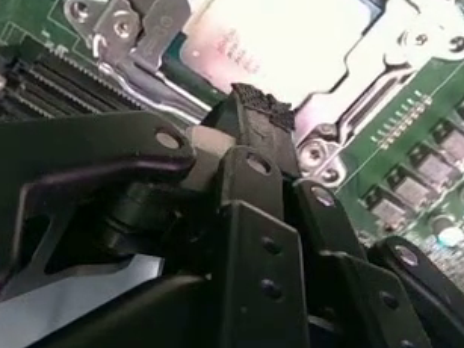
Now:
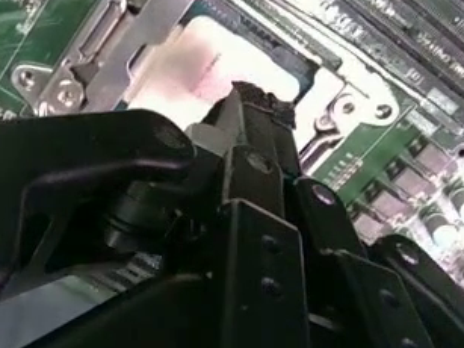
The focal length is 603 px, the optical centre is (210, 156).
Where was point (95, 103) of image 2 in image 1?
[153, 36]
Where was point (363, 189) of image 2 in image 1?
[431, 130]
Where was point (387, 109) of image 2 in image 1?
[462, 42]
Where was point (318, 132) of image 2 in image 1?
[387, 67]
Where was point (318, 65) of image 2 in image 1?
out of view
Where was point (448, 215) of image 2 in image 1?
out of view
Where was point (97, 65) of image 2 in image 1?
out of view
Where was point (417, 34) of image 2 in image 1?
out of view
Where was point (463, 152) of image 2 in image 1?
out of view
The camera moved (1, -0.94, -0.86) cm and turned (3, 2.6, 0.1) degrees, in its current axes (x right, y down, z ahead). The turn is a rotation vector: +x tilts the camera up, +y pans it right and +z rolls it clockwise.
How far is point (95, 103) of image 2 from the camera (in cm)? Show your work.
Match in image 1: (153, 36)
Lens distortion: small
Corrected for the turn = (153, 36) rotated by (-3, -2.6, -0.1) degrees = (126, 68)
Shift in y = 68 − 103 = -35 px
Pixels from centre = 68 − 156 = -88 px
Depth = (focal length × move down − pixels from centre × move ahead) ÷ shift = (603 × (-0.94) − (-88) × (-0.86)) ÷ (-35) = (-566.82 − 75.68) ÷ (-35) = -642.5 ÷ (-35) = 18.4 cm
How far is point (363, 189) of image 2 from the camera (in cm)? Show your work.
Match in image 1: (431, 130)
Lens distortion: small
Corrected for the turn = (431, 130) rotated by (-3, -2.6, -0.1) degrees = (400, 161)
Shift in x = 400 − 363 = 37 px
Pixels from centre = 400 − 210 = 190 px
Depth = (focal length × move right − pixels from centre × move ahead) ÷ shift = (603 × 1 − 190 × (-0.86)) ÷ 37 = (603 − (-163.4)) ÷ 37 = 766.4 ÷ 37 = 20.7 cm
